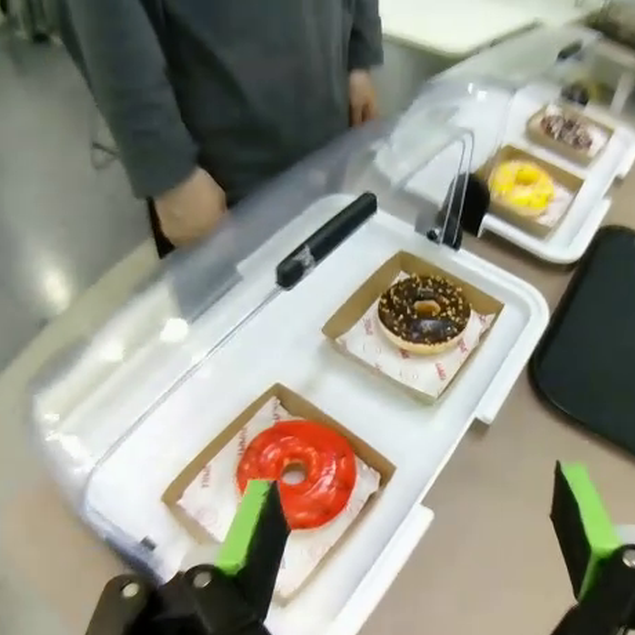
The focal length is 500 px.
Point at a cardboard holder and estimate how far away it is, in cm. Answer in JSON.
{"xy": [405, 262], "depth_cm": 54.4}
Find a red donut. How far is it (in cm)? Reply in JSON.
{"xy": [309, 446], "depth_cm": 38.9}
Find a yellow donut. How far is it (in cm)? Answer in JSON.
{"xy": [521, 184], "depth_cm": 65.5}
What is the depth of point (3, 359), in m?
1.37
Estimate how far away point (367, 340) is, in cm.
49.5
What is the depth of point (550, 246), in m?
0.61
